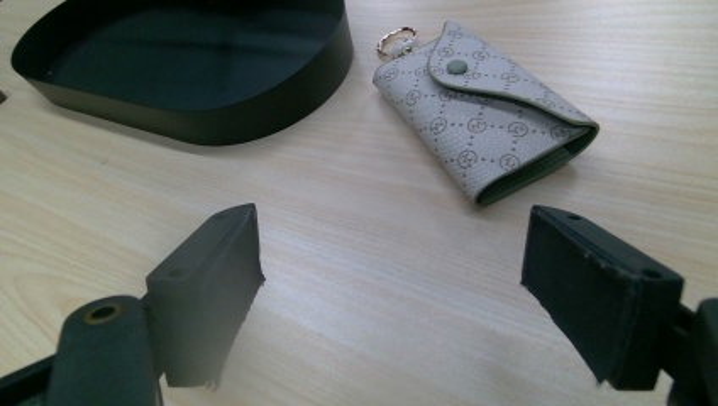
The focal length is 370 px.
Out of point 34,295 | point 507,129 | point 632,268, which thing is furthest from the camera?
point 34,295

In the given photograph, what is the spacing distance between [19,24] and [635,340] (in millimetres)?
575

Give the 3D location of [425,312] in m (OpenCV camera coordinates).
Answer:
(0.027, 0.044, 0.148)

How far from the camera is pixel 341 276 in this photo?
0.536 ft

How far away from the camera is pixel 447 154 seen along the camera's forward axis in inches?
6.74

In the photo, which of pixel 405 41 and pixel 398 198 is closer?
pixel 398 198

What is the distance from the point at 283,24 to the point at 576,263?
28.1 centimetres

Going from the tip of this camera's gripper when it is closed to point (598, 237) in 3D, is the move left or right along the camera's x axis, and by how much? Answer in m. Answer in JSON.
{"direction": "right", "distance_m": 0.042}

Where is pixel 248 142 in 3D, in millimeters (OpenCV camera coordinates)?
(-67, -36, 224)

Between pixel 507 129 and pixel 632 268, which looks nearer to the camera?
pixel 632 268

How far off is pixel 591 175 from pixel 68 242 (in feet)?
0.903

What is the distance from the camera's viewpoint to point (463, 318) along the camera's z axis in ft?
0.472

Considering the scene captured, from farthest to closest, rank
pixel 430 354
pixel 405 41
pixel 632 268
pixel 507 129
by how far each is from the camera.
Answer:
pixel 405 41
pixel 507 129
pixel 430 354
pixel 632 268

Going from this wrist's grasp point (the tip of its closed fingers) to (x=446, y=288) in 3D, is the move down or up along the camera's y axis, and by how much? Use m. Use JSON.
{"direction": "down", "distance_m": 0.029}

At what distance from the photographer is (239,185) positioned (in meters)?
0.205

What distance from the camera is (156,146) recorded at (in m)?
0.238

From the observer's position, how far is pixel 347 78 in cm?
24.2

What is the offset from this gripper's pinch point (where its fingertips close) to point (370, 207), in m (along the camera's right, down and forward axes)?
(-0.003, -0.004, 0.069)

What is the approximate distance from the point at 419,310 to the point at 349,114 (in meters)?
0.125

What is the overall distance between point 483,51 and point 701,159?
110 millimetres

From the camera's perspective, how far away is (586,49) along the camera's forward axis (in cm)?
21.6

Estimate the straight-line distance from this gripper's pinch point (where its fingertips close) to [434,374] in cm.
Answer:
6.4

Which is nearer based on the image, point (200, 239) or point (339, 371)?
point (200, 239)

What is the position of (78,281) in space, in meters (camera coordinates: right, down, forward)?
(-0.144, 0.041, 0.188)

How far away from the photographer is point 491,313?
14.3 centimetres

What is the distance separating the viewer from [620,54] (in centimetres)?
20.8

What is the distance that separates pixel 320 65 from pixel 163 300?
7.10 inches
